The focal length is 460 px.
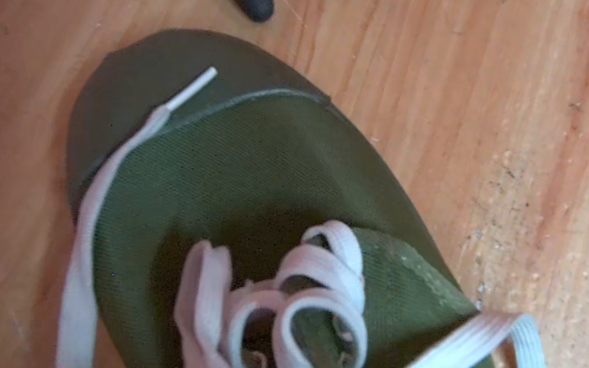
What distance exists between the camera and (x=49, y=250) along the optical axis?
0.610ft

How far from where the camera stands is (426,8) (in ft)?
0.696

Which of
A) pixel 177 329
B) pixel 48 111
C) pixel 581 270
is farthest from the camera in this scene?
pixel 48 111

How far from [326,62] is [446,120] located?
2.24 inches

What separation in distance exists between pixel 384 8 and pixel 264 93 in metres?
0.089

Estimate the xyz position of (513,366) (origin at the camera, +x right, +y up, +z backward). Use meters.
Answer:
(0.084, -0.065, -0.166)

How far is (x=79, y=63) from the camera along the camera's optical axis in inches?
8.19

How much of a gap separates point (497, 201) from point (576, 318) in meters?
0.052

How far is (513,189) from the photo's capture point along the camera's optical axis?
0.612ft

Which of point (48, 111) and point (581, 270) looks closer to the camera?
point (581, 270)

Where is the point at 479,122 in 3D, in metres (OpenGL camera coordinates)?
(0.080, 0.025, -0.196)

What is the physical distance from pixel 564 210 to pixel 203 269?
0.486 feet

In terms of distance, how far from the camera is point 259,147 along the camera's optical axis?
5.88 inches

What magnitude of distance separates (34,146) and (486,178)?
0.184m

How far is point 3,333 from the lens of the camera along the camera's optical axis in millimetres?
178

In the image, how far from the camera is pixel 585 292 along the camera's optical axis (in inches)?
6.84

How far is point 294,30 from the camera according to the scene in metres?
0.210

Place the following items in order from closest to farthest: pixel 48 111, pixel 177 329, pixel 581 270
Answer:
pixel 177 329
pixel 581 270
pixel 48 111

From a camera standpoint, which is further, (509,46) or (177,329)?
(509,46)

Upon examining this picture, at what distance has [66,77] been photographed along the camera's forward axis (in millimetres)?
207

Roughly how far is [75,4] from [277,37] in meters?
0.088

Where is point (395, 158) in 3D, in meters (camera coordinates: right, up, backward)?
(0.043, 0.010, -0.192)
